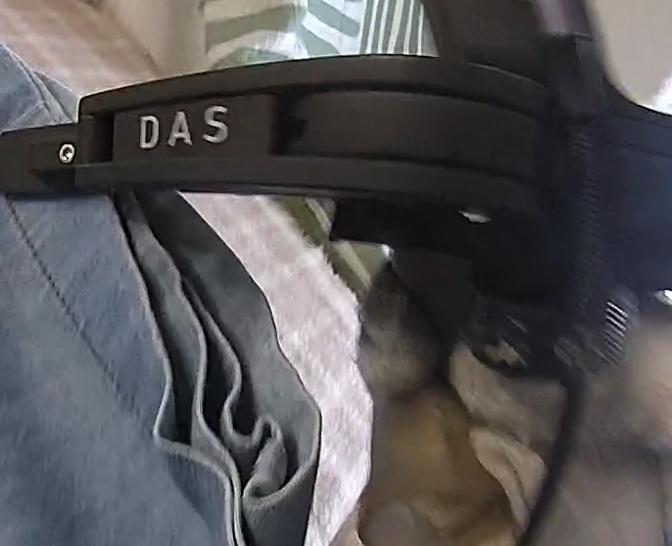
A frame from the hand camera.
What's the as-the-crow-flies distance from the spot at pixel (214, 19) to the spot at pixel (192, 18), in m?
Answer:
0.021 m.
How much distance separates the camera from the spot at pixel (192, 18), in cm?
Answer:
49.1 cm.
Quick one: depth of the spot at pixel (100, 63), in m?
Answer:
0.386 m.
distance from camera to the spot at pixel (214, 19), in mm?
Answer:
486 mm.
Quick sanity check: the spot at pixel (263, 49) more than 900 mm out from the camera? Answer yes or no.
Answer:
No.
